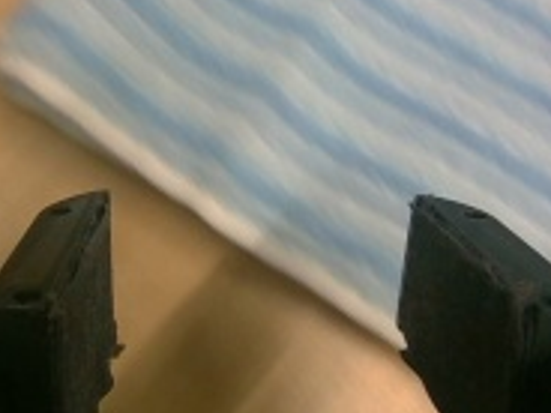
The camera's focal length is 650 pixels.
Say whether the cloth near (492, 58) is located less than 13 centimetres from the camera that shot this. True or false?
false
i need the depth for point (208, 300)
14.6 centimetres
In this image, which is closer: point (507, 375) or point (390, 187)?
point (507, 375)
Distance of point (384, 348) relative to the cloth near (492, 58)?
7.9 centimetres
How far does point (262, 393) lie from the point of view of this shot?
14.3 centimetres
Depth of point (232, 79) from the viewer?
15.9 centimetres
